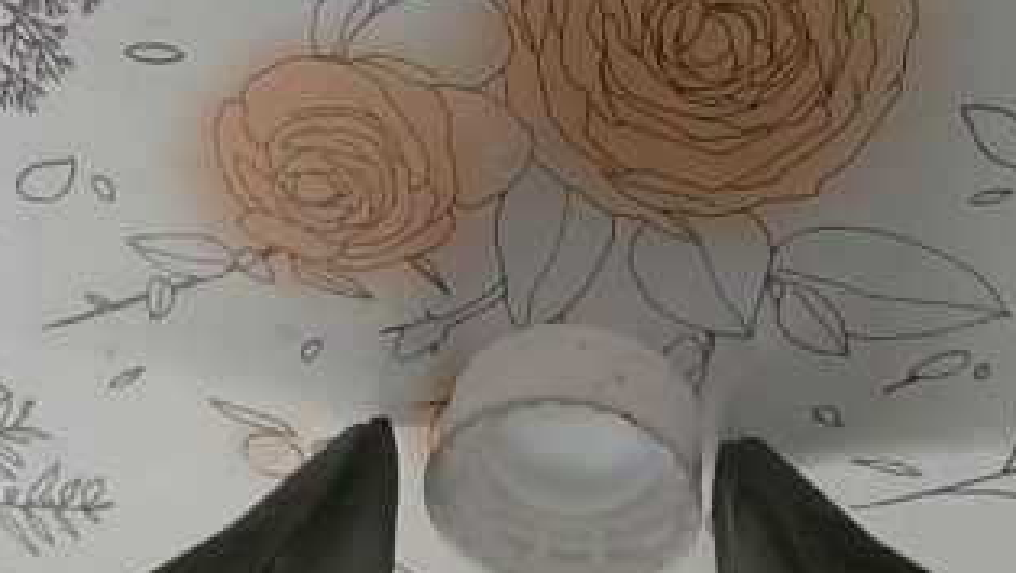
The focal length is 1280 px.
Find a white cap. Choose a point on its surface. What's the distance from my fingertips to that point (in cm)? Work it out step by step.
Where the fingertips would meet: at (551, 457), depth ≈ 14.9 cm
White cap: at (564, 477), depth ≈ 14.6 cm
Ahead = object depth - fingertip depth = 14.6 - 14.9 = -0.3 cm
Right of the fingertips ≈ 0.2 cm
Down from the fingertips ≈ 0.2 cm
Straight-line distance = √(ahead² + right² + down²) = √((-0.3)² + 0.2² + 0.2²) = 0.4 cm
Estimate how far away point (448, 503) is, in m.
0.15
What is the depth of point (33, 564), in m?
0.18
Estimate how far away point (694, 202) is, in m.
0.13
